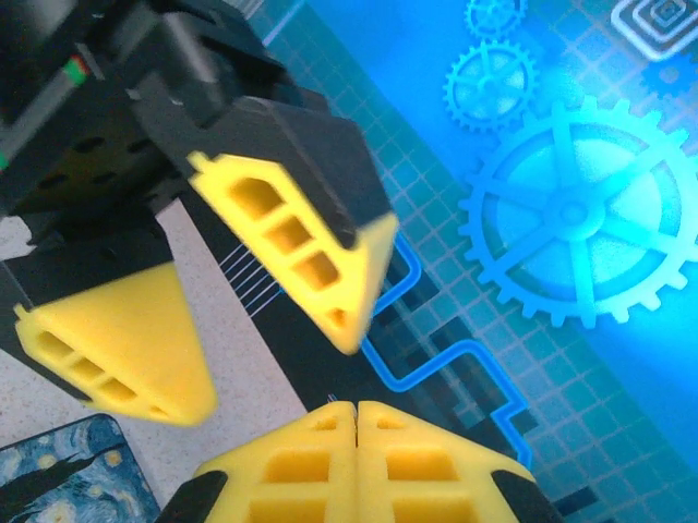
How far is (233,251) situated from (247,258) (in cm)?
3.2

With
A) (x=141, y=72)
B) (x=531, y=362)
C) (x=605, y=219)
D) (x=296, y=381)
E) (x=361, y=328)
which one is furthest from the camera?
(x=296, y=381)

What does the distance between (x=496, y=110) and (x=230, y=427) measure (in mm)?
553

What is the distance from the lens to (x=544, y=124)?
558mm

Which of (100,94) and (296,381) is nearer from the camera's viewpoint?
(100,94)

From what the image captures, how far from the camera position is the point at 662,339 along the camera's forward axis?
50.6 centimetres

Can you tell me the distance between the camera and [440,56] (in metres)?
0.61

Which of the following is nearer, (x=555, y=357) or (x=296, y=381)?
(x=555, y=357)

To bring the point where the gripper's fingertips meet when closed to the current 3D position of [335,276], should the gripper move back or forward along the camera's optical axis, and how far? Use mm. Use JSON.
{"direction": "forward", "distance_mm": 22}

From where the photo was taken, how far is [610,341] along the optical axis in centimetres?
52.8

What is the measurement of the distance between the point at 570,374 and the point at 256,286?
0.49 m

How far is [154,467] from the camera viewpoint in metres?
0.44

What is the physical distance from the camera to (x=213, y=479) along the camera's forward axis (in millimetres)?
63

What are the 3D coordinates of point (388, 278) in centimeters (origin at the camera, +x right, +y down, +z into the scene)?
(5.7, 1.9, 64.2)

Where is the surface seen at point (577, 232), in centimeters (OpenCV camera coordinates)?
(29.1, -4.3, 54.3)

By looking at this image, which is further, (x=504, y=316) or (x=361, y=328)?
(x=504, y=316)

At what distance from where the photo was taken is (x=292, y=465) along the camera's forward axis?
74mm

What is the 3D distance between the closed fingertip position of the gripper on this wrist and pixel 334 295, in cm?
3.2

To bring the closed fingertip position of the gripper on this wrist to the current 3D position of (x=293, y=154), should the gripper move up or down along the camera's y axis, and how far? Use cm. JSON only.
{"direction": "up", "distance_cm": 5.8}

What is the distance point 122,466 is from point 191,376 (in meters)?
0.27

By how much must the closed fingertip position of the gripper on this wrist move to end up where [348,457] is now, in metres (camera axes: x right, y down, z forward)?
(-0.002, -0.004, -0.025)

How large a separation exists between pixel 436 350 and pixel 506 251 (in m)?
0.17

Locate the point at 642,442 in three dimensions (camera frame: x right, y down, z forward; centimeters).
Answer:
(35.5, 21.5, 51.3)

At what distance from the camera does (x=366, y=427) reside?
3.06 inches

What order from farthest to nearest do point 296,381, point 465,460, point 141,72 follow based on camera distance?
1. point 296,381
2. point 141,72
3. point 465,460

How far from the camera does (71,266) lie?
0.429 ft

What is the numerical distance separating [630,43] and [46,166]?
2.099 ft
